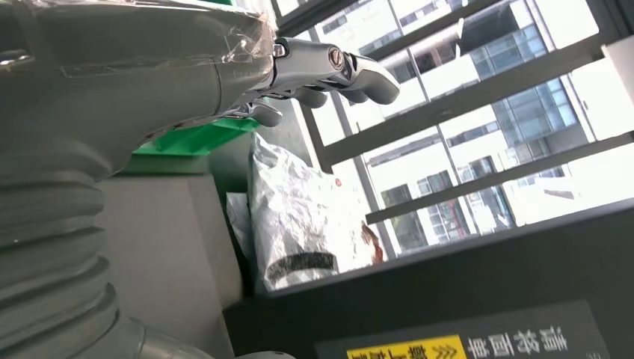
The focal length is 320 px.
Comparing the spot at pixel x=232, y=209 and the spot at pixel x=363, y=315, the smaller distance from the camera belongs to the spot at pixel x=363, y=315.
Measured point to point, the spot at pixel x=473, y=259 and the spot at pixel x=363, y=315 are 10.3 cm apart.
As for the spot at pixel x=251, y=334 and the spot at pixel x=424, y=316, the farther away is the spot at pixel x=251, y=334.
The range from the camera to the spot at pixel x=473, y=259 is 24.1 cm.
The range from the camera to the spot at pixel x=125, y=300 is 25.0 cm.
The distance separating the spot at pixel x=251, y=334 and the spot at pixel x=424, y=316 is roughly 17.4 cm.
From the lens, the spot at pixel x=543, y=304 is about 22.3 cm away.
